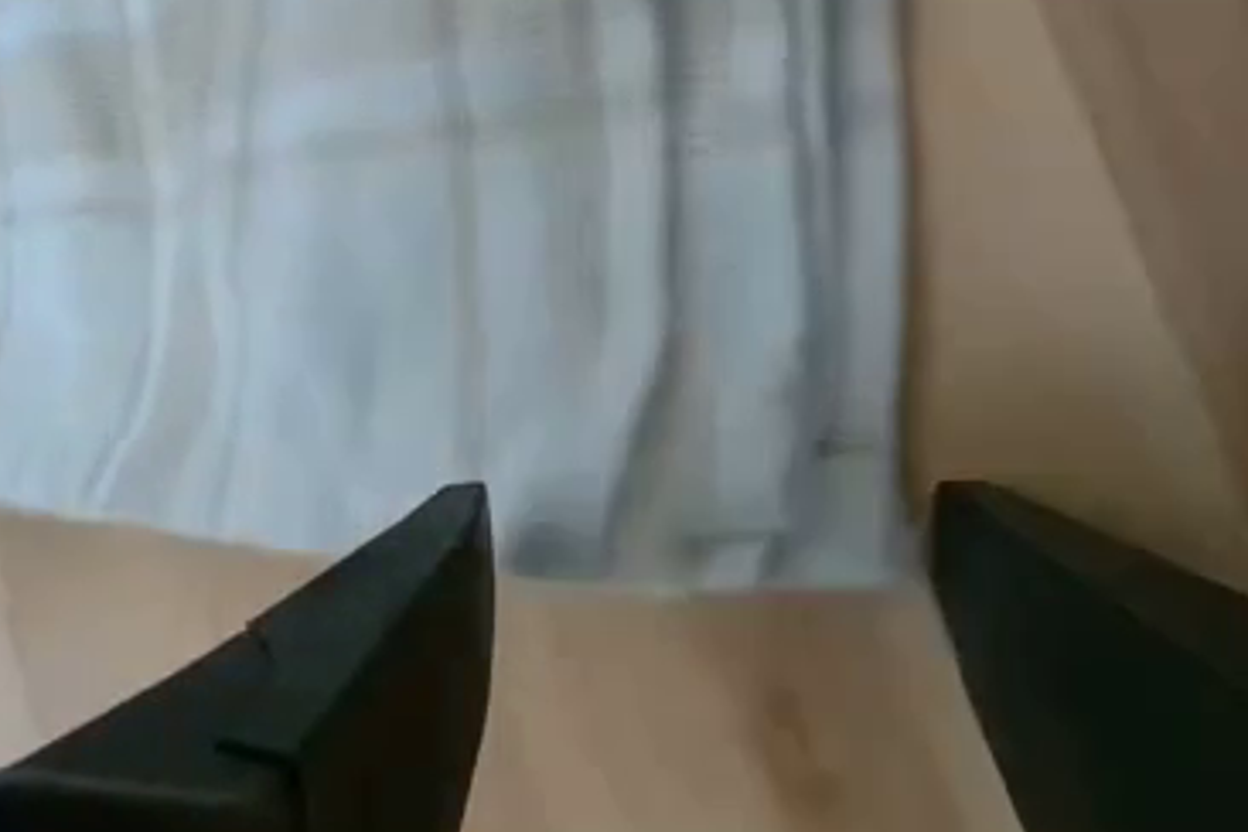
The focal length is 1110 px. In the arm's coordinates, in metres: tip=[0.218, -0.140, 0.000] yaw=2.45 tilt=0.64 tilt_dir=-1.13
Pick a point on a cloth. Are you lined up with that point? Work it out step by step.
Cloth: pixel (339, 49)
Spot straight below the gripper: (755, 530)
Gap right in the image ≈ -0.059 m
Gap up in the image ≈ 0.055 m
Image right, in the arm's axes = (cos(yaw), sin(yaw)) = (cos(2.45), sin(2.45)) = (-0.770, 0.638)
Image up, in the arm's axes = (-sin(yaw), cos(yaw)) = (-0.638, -0.770)
Move = gap right × image right + gap up × image up = -0.059 × (-0.770, 0.638) + 0.055 × (-0.638, -0.770) = (0.010, -0.080) m
New position = tip + move = (0.218, -0.140) + (0.010, -0.080) = (0.228, -0.220) m
Length of the move = √(0.010² + (-0.080)²) = 0.081 m
Lined up (within 0.02 m)? 0.081 ≥ 0.02, so no
